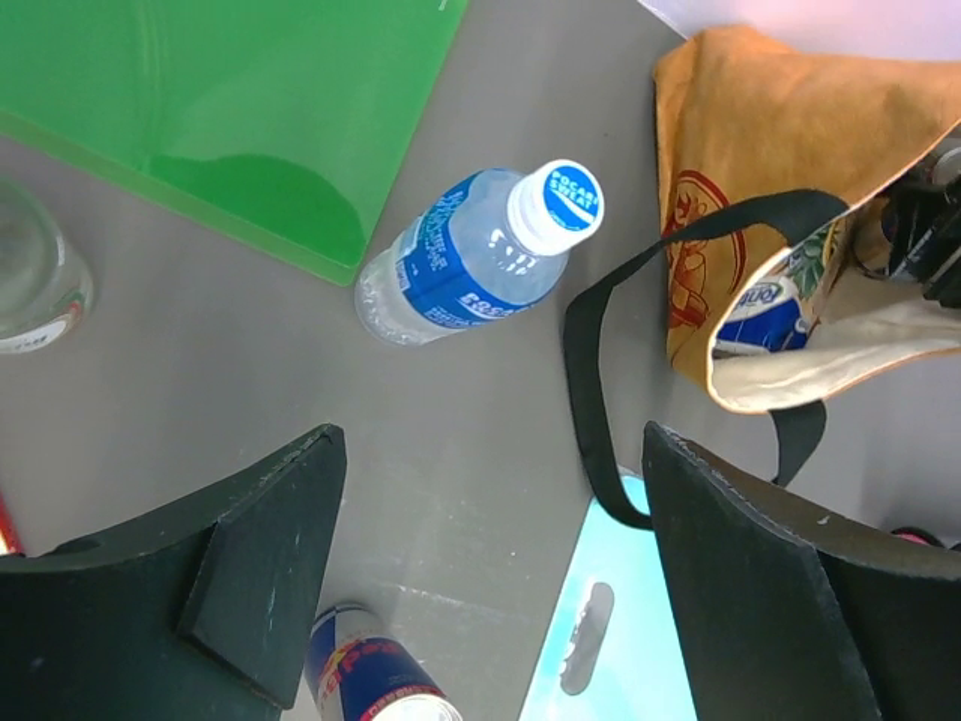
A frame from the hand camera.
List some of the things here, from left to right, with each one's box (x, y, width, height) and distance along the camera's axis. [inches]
green plastic tray: [0, 0, 467, 284]; 14.4 in
clear glass jar: [0, 177, 93, 177]; 9.1 in
red object: [0, 497, 24, 59]; 11.3 in
blue energy drink can: [305, 604, 157, 117]; 10.8 in
plastic water bottle: [354, 161, 251, 184]; 9.0 in
brown tote bag: [563, 26, 398, 503]; 13.9 in
blue white package: [715, 278, 94, 78]; 17.6 in

